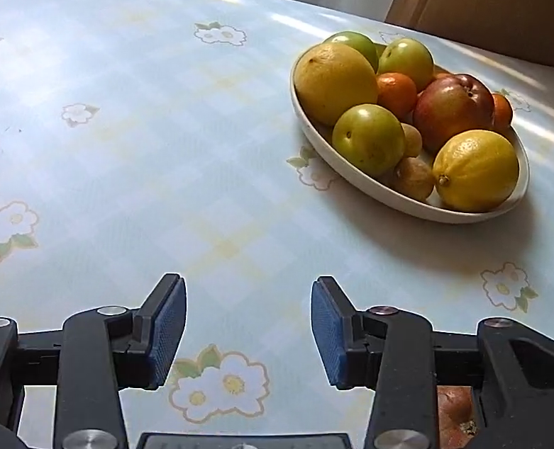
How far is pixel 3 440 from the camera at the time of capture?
0.06 m

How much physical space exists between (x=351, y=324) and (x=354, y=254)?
0.20m

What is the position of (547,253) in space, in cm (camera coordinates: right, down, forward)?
(20.0, 2.6, 35.9)

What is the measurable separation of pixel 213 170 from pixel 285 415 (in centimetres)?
15.6

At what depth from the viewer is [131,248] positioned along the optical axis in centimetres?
26.5

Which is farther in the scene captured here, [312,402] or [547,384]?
[312,402]

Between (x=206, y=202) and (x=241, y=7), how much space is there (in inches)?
10.23

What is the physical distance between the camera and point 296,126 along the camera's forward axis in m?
0.37

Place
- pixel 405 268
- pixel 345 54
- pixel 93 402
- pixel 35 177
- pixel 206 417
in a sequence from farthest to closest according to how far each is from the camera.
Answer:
pixel 345 54, pixel 405 268, pixel 35 177, pixel 206 417, pixel 93 402

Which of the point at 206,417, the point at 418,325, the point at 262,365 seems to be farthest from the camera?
the point at 262,365

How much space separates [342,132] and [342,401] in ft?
0.54

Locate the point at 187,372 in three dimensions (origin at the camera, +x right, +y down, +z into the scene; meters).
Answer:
(-0.039, 0.068, 0.231)

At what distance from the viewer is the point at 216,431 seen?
21.7 cm

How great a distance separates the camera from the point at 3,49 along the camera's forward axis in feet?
1.10

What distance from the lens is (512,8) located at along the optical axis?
582 mm

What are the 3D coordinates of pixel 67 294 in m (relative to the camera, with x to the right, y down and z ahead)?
(-0.099, 0.035, 0.237)

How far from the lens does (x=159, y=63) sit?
1.236 feet

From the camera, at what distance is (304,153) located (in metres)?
0.35

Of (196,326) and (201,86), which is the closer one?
(196,326)

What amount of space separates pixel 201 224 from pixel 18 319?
0.11m

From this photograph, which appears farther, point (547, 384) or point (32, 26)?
point (32, 26)

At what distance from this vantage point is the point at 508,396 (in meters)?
0.07

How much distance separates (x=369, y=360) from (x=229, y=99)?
294mm
